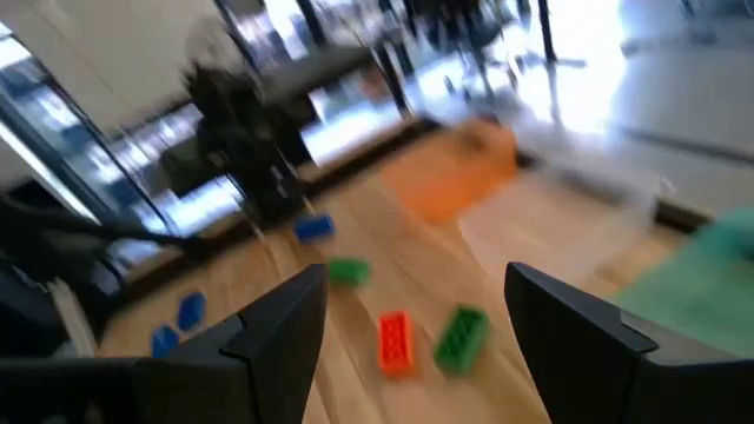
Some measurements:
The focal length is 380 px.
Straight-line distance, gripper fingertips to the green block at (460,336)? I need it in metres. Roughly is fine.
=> Estimated at 0.29 m.
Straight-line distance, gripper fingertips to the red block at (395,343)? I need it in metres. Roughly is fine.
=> Estimated at 0.31 m.
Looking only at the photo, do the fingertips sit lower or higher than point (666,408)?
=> The fingertips are higher in the photo.
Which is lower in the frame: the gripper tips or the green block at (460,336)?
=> In the frame, the green block at (460,336) appears lower than the gripper tips.
